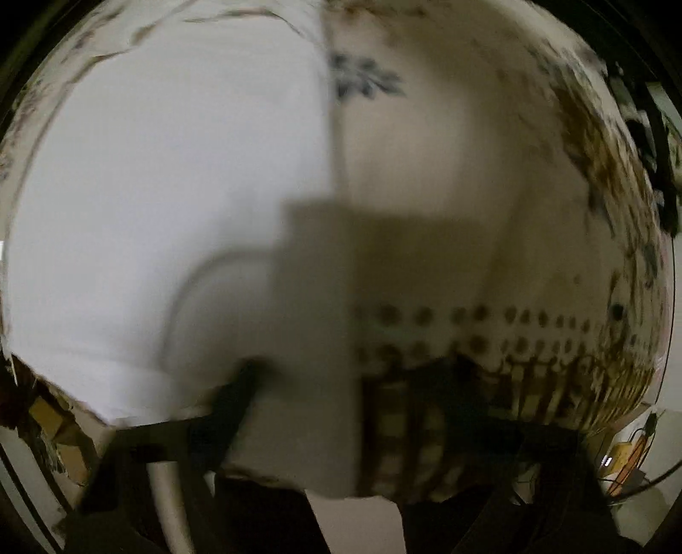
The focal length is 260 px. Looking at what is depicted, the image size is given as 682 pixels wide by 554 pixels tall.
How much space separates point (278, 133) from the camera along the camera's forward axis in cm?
14.8

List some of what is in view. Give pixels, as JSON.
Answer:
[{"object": "white garment", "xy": [162, 179]}]
